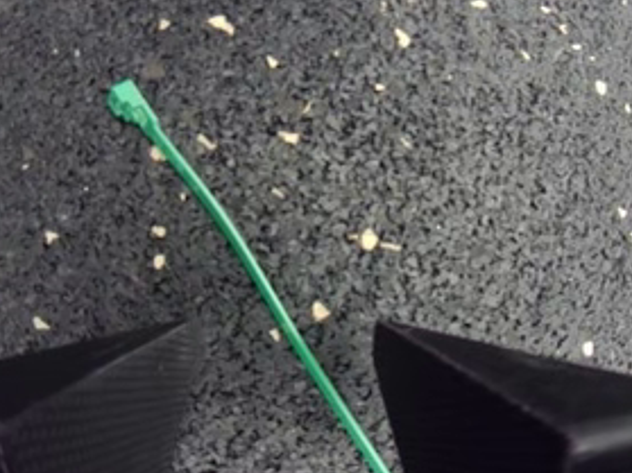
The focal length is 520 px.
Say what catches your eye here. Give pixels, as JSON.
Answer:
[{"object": "tie", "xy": [266, 286]}]

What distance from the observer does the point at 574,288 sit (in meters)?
0.138

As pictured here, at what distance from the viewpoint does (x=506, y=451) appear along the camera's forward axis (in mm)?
66

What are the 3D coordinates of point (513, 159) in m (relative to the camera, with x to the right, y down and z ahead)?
(0.056, -0.021, 0.138)

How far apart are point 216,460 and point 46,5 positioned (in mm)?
135

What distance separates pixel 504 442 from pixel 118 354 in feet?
0.209

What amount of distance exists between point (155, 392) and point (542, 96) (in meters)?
0.132

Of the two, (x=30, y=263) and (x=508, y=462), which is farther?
(x=30, y=263)

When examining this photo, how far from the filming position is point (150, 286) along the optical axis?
123mm

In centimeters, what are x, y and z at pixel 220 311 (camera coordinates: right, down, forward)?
(-2.3, 1.9, 12.5)

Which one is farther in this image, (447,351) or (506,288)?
(506,288)

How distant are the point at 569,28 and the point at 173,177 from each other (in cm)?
13.3

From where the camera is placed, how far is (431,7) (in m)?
0.138

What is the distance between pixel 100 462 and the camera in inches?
2.91

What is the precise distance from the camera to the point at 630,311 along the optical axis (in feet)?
0.462

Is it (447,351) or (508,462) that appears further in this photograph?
(447,351)

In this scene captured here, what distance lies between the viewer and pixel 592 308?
13.9cm

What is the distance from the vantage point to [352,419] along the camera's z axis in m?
0.127
